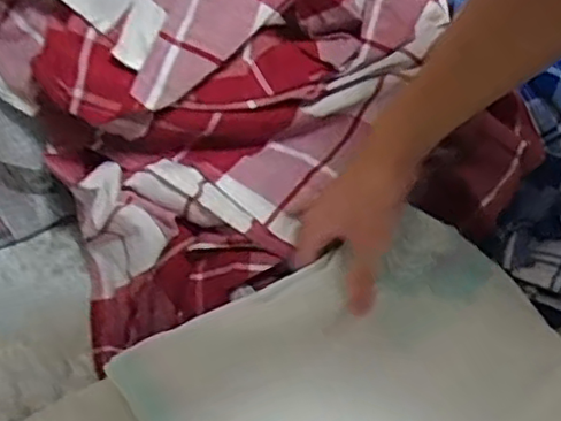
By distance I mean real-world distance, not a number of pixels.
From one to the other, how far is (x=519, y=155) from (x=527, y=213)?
0.05 meters

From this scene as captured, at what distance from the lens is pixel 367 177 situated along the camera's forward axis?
1.650ft

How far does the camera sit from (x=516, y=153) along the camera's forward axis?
560 millimetres

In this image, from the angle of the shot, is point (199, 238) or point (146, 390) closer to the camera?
point (146, 390)

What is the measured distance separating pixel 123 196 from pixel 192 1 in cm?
15.5

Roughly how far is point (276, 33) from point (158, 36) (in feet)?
0.29

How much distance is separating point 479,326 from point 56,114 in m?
0.36

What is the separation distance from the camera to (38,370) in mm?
612

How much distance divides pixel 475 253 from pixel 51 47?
1.111 feet

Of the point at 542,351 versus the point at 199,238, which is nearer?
the point at 542,351

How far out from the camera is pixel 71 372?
602 millimetres

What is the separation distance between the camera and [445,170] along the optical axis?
572mm

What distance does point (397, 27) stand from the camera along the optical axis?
560 millimetres

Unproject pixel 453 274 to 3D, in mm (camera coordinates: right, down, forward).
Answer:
(131, 48, 539)

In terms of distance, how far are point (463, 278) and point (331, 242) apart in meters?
0.10

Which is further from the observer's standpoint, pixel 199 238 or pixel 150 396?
pixel 199 238

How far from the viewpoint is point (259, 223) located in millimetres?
563

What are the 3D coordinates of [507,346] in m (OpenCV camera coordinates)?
(0.175, 0.105, 0.536)

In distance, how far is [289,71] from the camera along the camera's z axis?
0.56m

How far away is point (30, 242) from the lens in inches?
27.56

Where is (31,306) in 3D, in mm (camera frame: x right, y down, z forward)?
(-208, 84, 664)
